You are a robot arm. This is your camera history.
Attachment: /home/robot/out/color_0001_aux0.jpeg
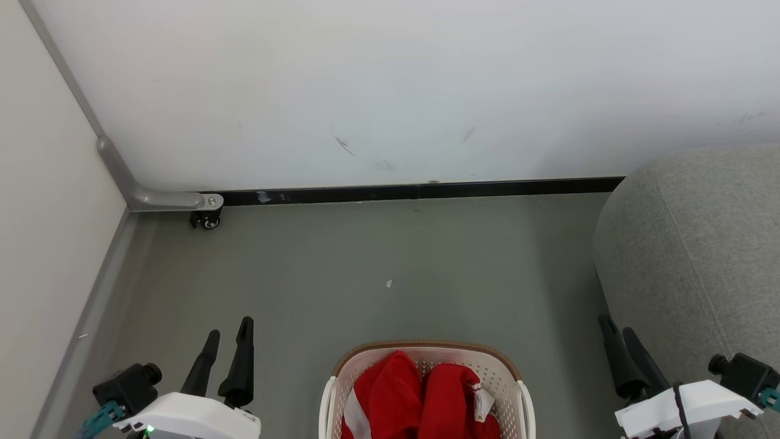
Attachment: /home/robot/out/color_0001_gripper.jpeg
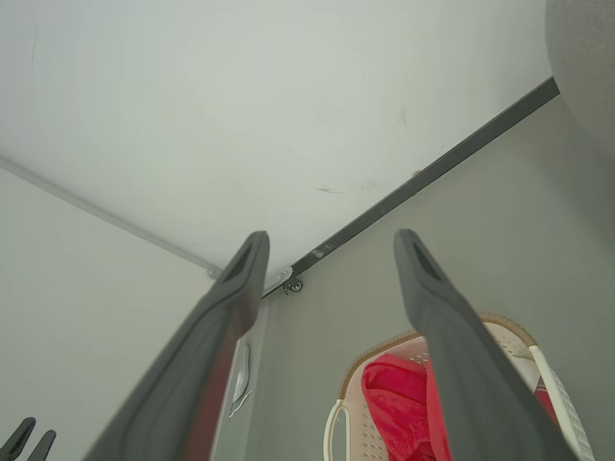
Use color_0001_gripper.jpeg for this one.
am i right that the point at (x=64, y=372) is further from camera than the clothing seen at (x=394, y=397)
Yes

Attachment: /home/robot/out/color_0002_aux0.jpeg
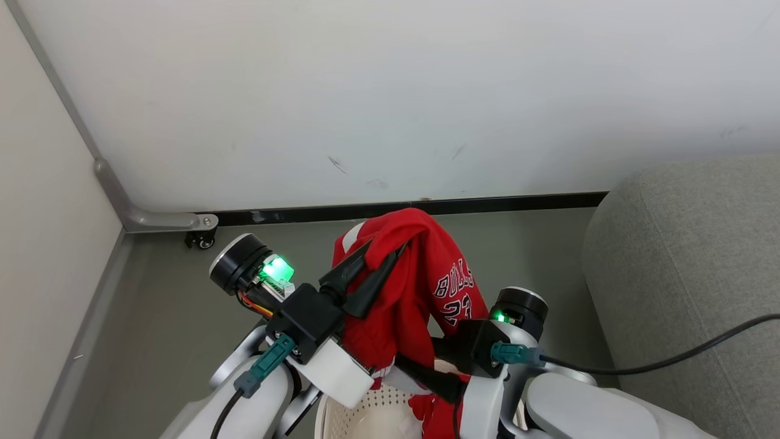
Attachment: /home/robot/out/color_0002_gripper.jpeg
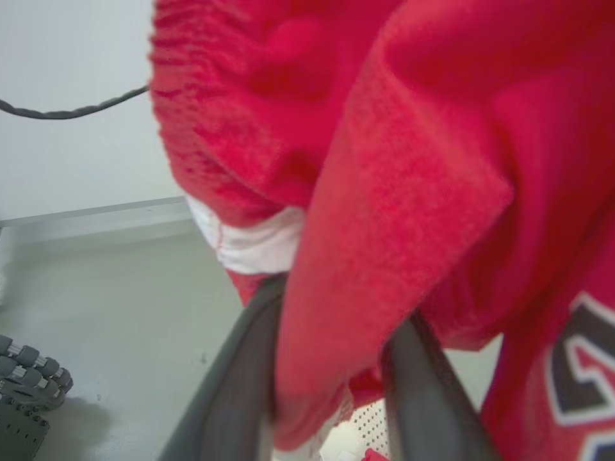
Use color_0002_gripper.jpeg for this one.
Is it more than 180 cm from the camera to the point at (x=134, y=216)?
No

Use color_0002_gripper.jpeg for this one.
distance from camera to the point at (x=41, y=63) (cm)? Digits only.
51.6

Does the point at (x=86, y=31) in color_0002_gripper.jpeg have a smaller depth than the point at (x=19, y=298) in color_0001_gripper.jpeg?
Yes

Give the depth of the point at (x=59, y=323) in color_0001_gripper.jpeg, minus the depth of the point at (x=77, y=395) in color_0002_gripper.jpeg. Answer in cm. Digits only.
20.7

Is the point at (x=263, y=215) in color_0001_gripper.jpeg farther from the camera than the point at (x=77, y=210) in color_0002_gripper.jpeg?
Yes

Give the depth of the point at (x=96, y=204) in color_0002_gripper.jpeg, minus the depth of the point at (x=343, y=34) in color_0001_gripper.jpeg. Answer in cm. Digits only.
16.4

